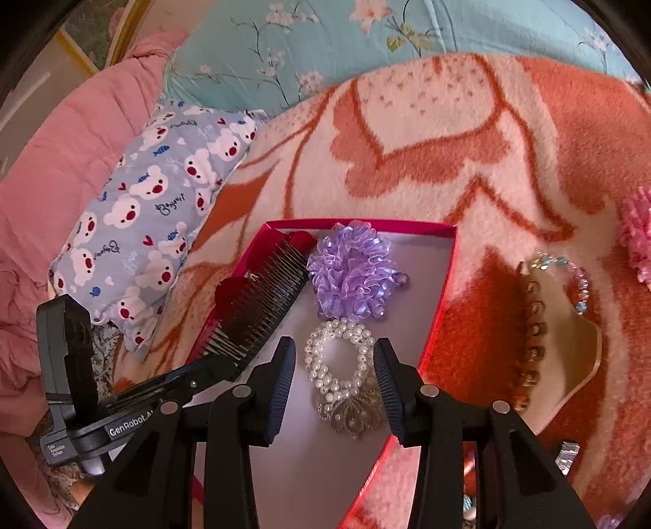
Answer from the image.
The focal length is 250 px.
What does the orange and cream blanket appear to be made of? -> Soft, fleecy fabric.
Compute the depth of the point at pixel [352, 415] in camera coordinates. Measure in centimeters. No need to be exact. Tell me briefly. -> 15 centimeters, roughly.
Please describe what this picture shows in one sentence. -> A black gripper is positioned over a pink-edged tray holding a comb and hair accessories, which rests on a patterned orange and cream blanket beside pillows and pink fabric.
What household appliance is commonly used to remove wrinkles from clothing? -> An iron.
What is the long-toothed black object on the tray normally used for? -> Combing hair.
